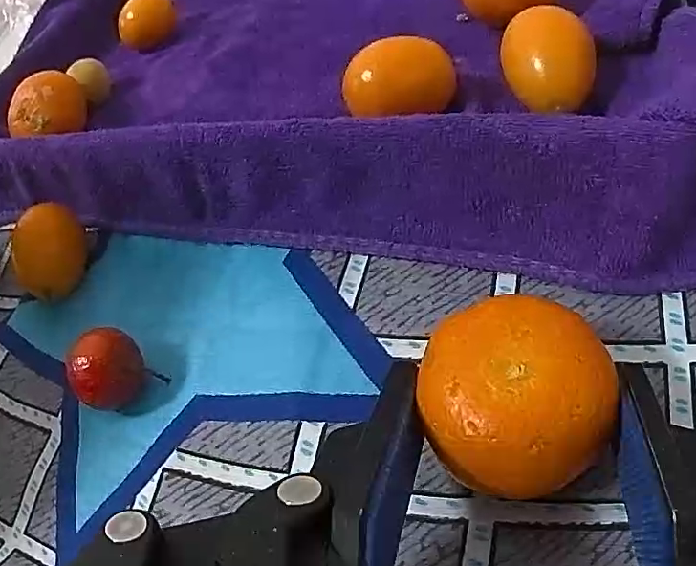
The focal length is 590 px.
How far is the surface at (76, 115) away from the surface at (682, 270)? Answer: Best guess: 9.6in.
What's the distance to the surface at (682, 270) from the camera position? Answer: Looks like 5.0in.
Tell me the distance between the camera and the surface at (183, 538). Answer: Somewhere near 3.2in.
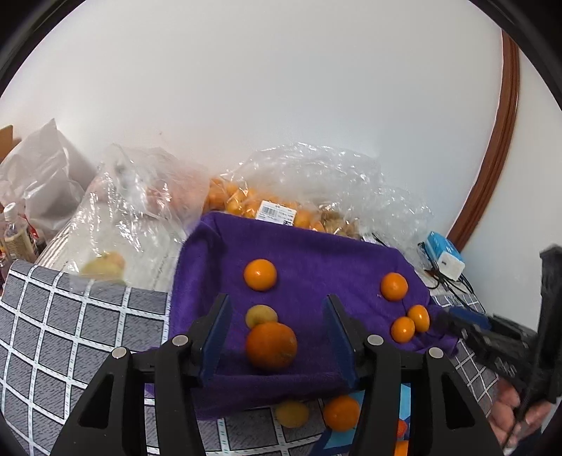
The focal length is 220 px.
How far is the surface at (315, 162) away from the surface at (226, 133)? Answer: Best guess: 6.8in.
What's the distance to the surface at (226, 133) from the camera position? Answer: Looks like 13.9in.
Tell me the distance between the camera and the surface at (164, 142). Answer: Somewhere near 13.4in.
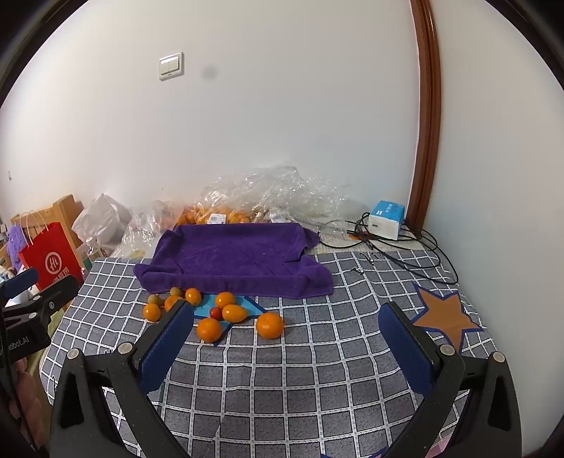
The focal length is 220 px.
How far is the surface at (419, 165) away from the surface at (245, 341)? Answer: Best guess: 27.1in.
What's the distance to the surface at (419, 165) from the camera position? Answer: Looks like 22.6in.
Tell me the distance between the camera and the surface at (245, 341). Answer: Somewhere near 11.9in.
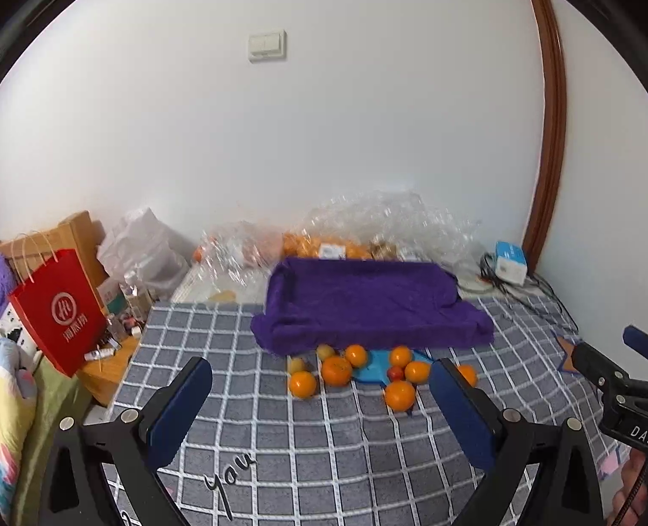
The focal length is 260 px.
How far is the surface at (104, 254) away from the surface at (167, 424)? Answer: Best guess: 24.1in.
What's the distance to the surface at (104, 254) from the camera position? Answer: Looks like 17.8in.
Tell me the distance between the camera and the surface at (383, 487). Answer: Somewhere near 7.4in.
